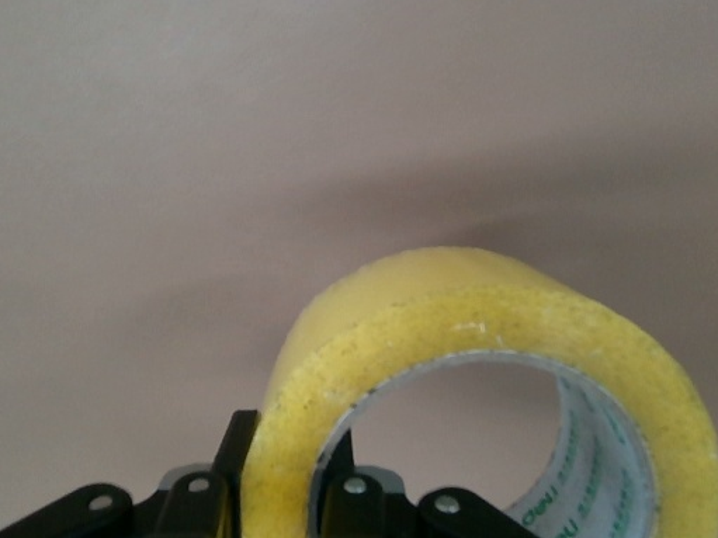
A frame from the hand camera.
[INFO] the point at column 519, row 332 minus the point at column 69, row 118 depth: -0.16 m
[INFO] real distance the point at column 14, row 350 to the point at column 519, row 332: 0.33 m
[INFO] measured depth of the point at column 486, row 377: 0.33 m
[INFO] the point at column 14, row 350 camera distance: 0.33 m
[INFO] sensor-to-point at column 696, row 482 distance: 0.13 m
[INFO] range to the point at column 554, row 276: 0.31 m
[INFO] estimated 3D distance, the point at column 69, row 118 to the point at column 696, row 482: 0.31 m
